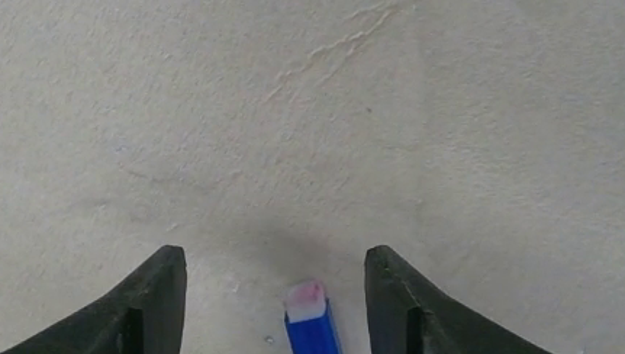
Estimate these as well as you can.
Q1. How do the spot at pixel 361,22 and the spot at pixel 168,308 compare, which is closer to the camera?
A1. The spot at pixel 168,308

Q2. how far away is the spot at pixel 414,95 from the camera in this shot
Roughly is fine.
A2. 17 centimeters

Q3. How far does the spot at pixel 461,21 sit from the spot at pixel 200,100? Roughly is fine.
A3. 7 centimeters

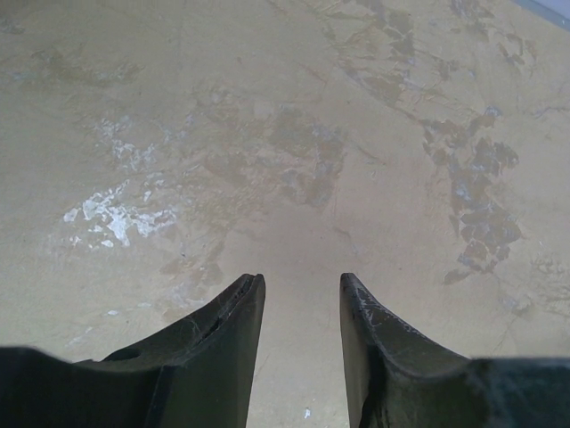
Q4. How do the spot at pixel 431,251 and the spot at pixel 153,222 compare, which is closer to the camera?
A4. The spot at pixel 153,222

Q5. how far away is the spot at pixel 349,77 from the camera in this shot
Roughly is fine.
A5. 36 centimeters

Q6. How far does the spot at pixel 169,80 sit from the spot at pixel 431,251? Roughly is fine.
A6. 29 centimeters

